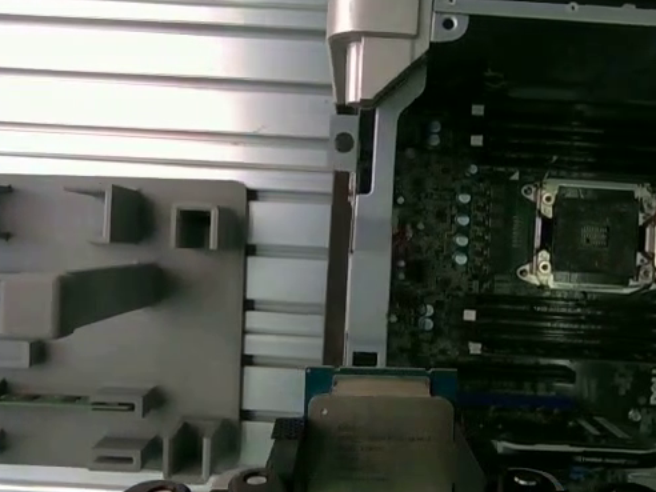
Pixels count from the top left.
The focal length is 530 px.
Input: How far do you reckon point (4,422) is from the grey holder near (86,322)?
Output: Roughly 17.6 cm.
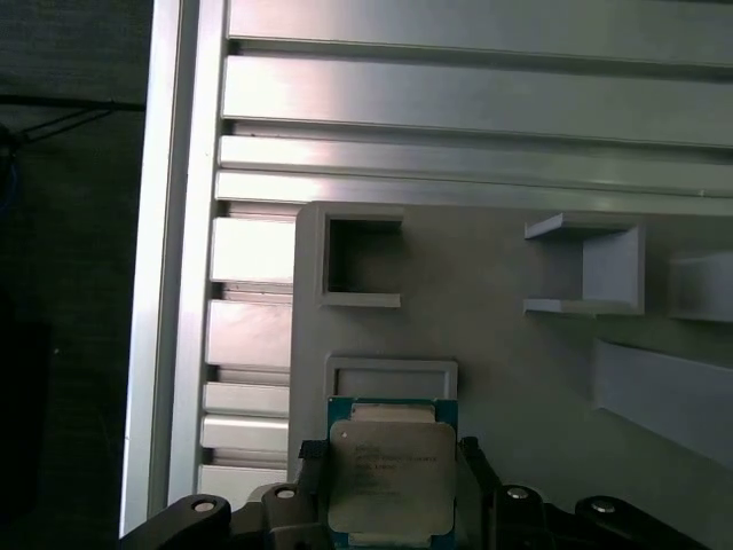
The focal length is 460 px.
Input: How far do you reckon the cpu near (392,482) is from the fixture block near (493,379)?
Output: Roughly 8.1 cm.
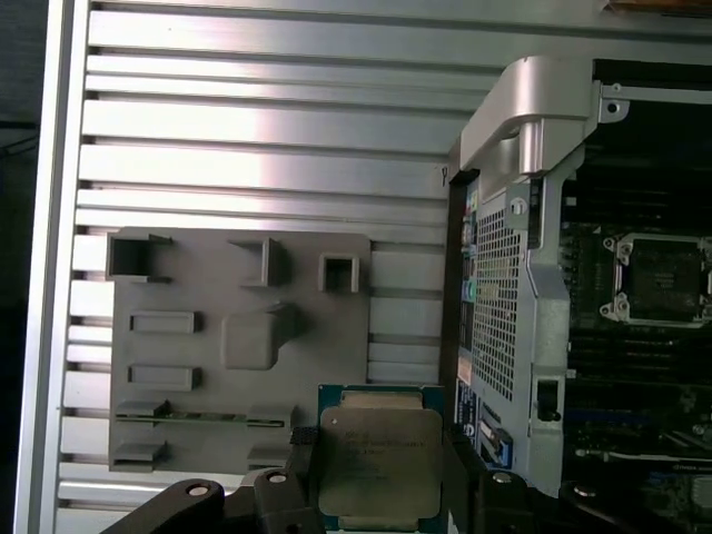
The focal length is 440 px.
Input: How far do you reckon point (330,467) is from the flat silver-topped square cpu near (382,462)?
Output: Roughly 1.8 cm.
